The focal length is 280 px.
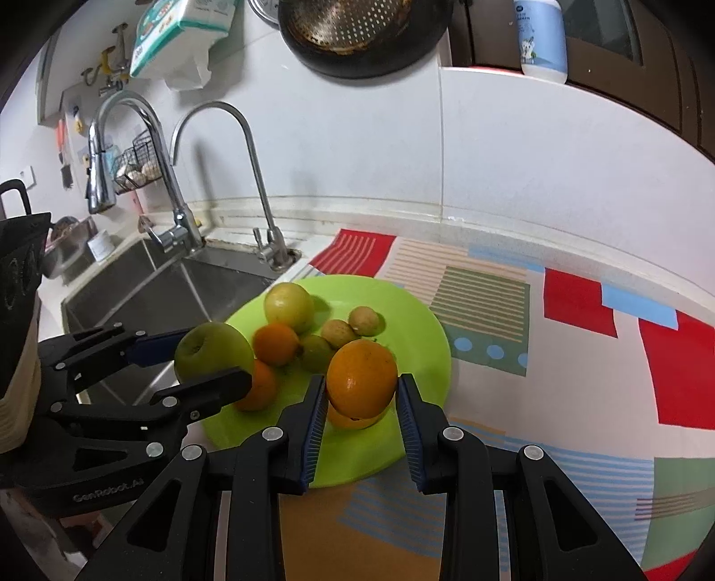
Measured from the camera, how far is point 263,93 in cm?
32.1

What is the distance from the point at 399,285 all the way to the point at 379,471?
0.21 metres

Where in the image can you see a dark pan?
[357,31]

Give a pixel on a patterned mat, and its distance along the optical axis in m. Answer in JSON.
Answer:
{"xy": [558, 335], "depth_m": 0.232}

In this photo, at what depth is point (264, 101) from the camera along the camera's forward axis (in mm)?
332

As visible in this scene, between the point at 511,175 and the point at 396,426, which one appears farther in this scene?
the point at 511,175

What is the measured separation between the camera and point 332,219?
41.9cm

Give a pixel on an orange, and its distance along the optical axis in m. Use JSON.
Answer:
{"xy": [362, 378], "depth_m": 0.104}

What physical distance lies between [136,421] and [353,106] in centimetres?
38.9

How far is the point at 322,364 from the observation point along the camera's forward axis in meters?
0.22

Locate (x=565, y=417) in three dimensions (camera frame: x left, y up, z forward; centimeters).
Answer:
(-16.8, -9.0, 16.7)

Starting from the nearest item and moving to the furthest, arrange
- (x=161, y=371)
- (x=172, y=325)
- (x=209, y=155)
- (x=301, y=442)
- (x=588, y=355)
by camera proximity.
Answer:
(x=301, y=442)
(x=588, y=355)
(x=161, y=371)
(x=172, y=325)
(x=209, y=155)

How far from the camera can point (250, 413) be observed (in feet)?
0.64

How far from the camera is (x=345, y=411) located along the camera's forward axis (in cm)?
10.6

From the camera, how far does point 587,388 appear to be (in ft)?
0.59

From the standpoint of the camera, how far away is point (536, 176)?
0.25 m

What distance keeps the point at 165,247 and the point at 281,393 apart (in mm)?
445

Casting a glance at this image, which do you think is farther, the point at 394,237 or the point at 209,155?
the point at 209,155

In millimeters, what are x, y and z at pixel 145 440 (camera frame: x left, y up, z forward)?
(86, -53, 74)

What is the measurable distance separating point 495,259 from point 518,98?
20.7 cm
